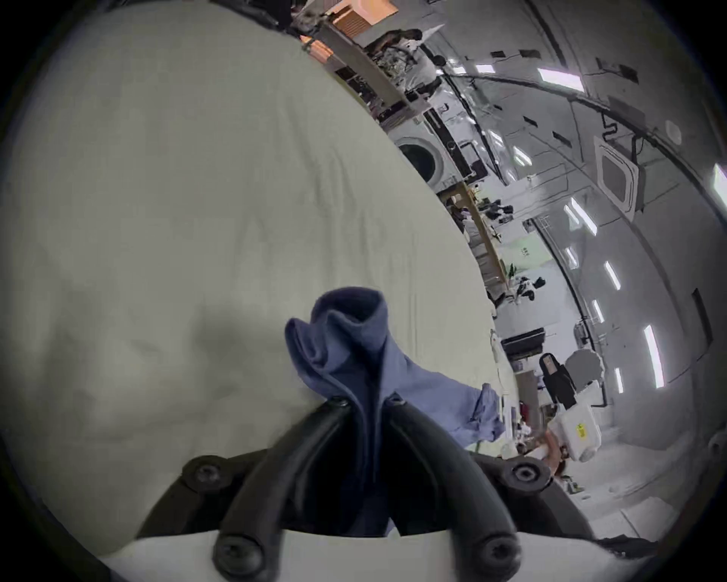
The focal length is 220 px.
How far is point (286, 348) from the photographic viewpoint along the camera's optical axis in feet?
0.423

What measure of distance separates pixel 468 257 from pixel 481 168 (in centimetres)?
293.2

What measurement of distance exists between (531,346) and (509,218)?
4.190 m

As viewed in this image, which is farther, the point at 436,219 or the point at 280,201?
the point at 436,219

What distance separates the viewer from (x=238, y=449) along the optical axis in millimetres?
90

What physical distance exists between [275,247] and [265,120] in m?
0.171

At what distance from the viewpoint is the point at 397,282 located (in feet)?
1.030

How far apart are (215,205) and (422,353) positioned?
12.32 inches

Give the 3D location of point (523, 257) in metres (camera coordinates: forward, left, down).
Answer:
(4.337, -3.934, -0.833)

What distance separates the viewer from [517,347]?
5427 mm

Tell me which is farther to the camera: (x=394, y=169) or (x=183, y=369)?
(x=394, y=169)

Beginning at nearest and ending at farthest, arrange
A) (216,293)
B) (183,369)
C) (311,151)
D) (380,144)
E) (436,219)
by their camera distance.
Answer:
(183,369), (216,293), (311,151), (380,144), (436,219)

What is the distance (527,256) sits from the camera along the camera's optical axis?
4.282 meters

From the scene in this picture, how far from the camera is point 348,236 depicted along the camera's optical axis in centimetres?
24.7

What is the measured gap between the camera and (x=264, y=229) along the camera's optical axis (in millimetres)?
154

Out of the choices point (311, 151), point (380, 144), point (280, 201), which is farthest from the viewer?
point (380, 144)

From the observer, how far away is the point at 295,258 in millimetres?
173

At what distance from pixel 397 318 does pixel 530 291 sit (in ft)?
14.668

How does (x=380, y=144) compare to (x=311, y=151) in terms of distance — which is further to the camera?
(x=380, y=144)

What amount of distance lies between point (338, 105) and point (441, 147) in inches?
41.59

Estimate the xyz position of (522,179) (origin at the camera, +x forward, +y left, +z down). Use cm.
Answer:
(510.9, -511.3, -360.7)

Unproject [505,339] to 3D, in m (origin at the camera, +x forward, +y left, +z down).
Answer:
(4.537, -3.500, 1.182)

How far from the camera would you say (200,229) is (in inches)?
4.34
